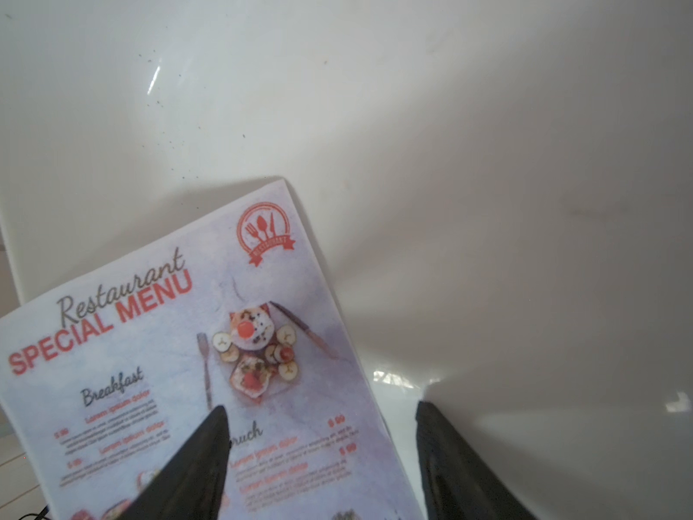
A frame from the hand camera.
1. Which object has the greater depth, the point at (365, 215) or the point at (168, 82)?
the point at (168, 82)
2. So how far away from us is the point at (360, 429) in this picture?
approx. 4.0 inches
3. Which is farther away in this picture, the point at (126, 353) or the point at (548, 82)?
the point at (126, 353)
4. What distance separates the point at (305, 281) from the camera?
approx. 4.1 inches
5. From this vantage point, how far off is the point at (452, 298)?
approx. 3.4 inches
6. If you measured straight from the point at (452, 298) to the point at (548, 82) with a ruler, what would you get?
approx. 2.1 inches
